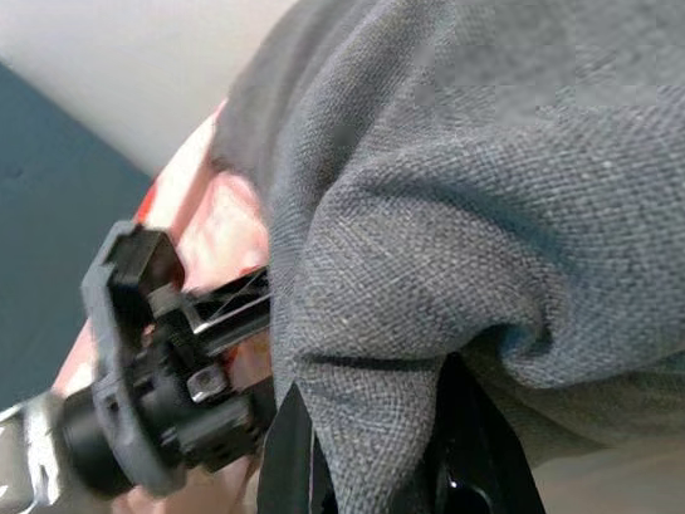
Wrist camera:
As for the surface at (192, 321) and the surface at (326, 186), the farther away is the surface at (192, 321).
Along the camera's viewing axis, the surface at (640, 265) is 2 inches out.
Measured in 3D, the distance from the surface at (326, 186) to the surface at (640, 265) is 2 inches.
The estimated distance from the surface at (421, 410) to the surface at (446, 195) is 1 inch.
